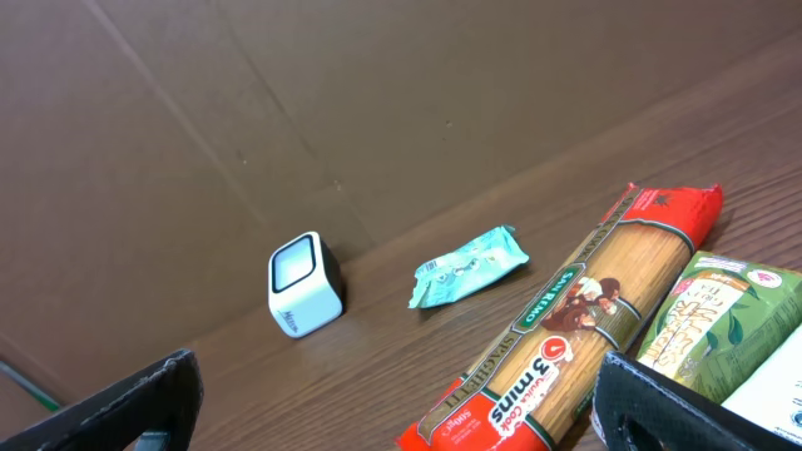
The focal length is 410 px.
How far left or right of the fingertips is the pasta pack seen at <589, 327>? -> Right 12.9 centimeters
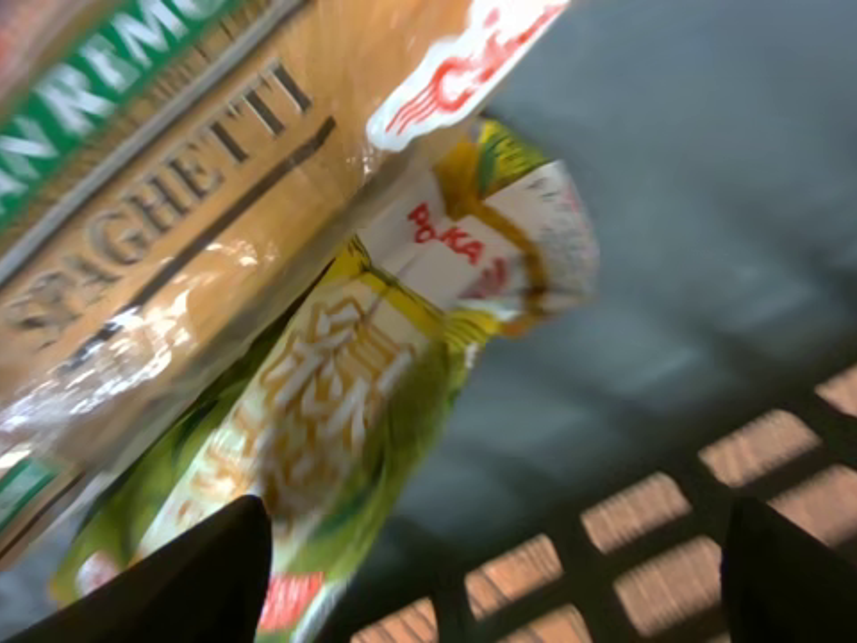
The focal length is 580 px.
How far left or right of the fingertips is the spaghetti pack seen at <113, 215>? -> Left 5.3 centimeters
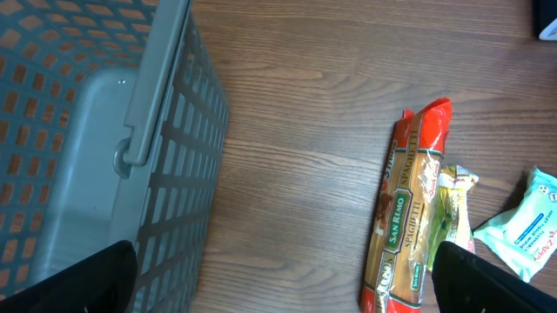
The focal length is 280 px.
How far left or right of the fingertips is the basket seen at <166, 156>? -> Left 8.3 centimeters
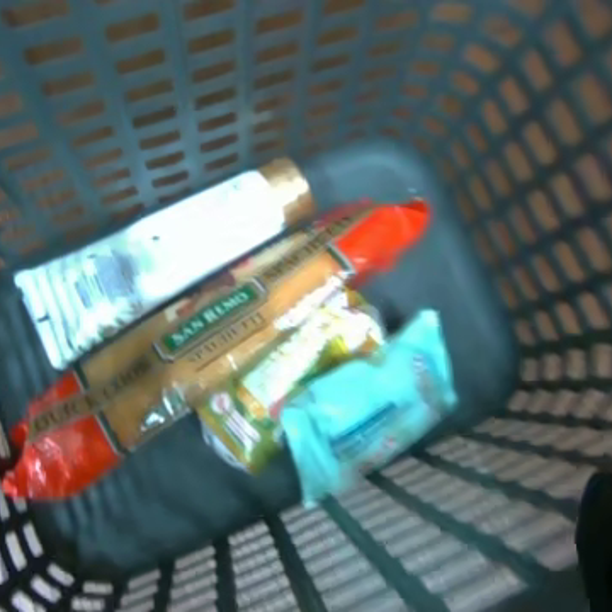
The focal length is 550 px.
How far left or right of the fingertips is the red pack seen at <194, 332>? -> Left 5.5 centimeters
